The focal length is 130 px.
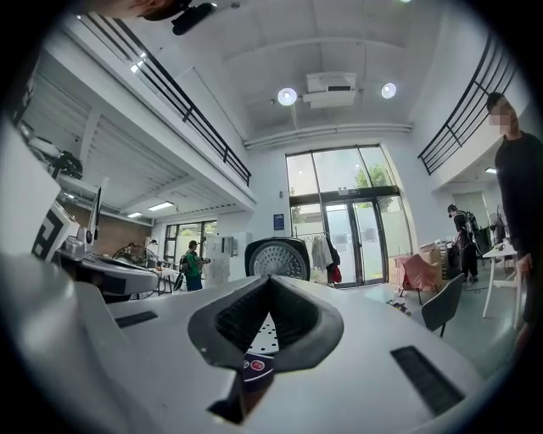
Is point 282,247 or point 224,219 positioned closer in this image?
point 282,247

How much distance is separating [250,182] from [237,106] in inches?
101.60

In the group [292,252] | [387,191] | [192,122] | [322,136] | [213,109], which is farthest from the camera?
[322,136]

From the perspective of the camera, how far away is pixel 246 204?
3.292 meters

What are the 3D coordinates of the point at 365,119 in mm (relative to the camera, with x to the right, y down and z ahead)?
(3317, -3391, 3288)

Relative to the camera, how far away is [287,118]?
397.7 cm

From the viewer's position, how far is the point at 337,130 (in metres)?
3.370

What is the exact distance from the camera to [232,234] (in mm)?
3736

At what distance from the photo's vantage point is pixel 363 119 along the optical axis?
330.9 cm

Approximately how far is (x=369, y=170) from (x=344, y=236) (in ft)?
7.447

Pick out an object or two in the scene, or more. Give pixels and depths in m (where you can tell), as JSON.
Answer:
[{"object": "tray", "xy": [266, 339]}, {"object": "lid", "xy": [277, 258], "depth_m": 0.464}]

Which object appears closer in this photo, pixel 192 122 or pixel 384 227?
pixel 192 122

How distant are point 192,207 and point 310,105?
4894 mm

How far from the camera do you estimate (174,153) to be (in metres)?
1.351

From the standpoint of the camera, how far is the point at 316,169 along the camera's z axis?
3796 millimetres

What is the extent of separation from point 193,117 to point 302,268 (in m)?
2.836

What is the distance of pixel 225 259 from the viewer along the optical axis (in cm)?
311.7

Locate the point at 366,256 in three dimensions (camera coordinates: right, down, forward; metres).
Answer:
(2.469, 1.074, 2.783)
